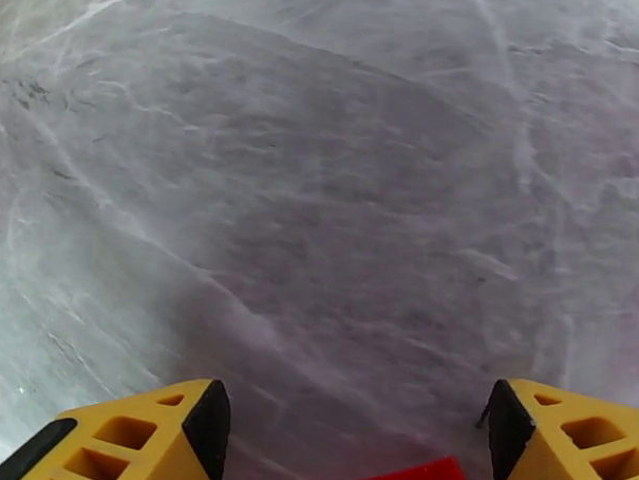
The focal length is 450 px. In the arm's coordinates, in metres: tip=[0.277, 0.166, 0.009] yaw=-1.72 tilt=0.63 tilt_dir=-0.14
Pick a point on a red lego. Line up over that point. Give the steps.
Red lego: at (438, 479)
Where the gripper would land: (364, 395)
Error right in the picture ≈ 0.019 m
Error up in the picture ≈ -0.024 m
Picture right, in the arm's axes = (cos(yaw), sin(yaw)) = (cos(-1.72), sin(-1.72)) = (-0.149, -0.989)
Picture up, in the arm's axes = (-sin(yaw), cos(yaw)) = (0.989, -0.149)
Move = error right * picture right + error up * picture up = 0.019 * (-0.149, -0.989) + (-0.024) * (0.989, -0.149) = (-0.027, -0.015) m
New position = tip + move = (0.277, 0.166) + (-0.027, -0.015) = (0.250, 0.151) m
Length of the move = sqrt((-0.027)^2 + (-0.015)^2) = 0.031 m
Lined up before the move (within 0.02 m)? 0.031 >= 0.02, so no
